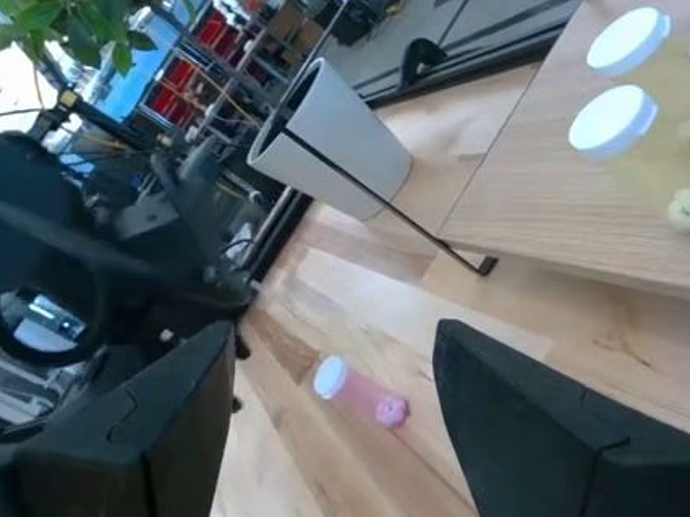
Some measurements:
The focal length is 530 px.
Which arrow key, right or left, moves a cursor on this image from the round white cap at (613, 122) toward the pink bottle at (342, 386)?

Left

If this were one lens of a stereo pair, which would show the smaller disparity between left and right images: the pink bottle at (342, 386) or the round white cap at (613, 122)?

The pink bottle

Turn the image a quarter turn counterclockwise. Which of the pink bottle at (342, 386) or the round white cap at (613, 122) would then be further right?

The pink bottle

Suppose a depth sensor read the pink bottle at (342, 386) as exactly as far away as the round white cap at (613, 122), and the reading for the round white cap at (613, 122) was accurate. Was the reading for the pink bottle at (342, 386) too low or too high?

Too low

If the image is read out row by row starting from the top, is the pink bottle at (342, 386) reached after the round white cap at (613, 122)?

Yes

Suppose the pink bottle at (342, 386) leans over sideways onto the round white cap at (613, 122). Which side of the pink bottle at (342, 386) should be propped, right or left, camera's view?

Right

